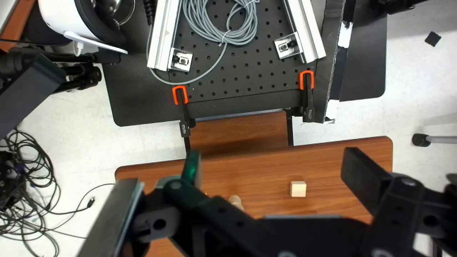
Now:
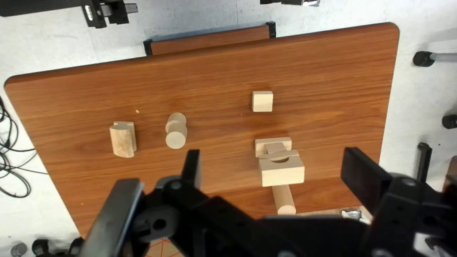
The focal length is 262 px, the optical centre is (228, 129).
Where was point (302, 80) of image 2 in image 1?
[326, 174]
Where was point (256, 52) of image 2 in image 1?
[293, 155]
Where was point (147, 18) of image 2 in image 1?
hidden
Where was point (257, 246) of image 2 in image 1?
on the gripper
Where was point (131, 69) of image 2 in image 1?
[206, 165]
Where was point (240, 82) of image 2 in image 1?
[281, 174]
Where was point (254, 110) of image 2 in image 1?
[292, 195]
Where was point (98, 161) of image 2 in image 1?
hidden
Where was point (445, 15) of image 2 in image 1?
[433, 106]
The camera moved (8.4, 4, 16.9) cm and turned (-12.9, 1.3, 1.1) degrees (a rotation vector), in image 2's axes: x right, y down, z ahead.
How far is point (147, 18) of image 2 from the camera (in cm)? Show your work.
In image 1: hidden, so can't triangulate
Depth ≈ 105.9 cm
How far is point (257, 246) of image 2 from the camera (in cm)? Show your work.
In image 1: it moves with the camera, so can't triangulate
Depth ≈ 7.3 cm
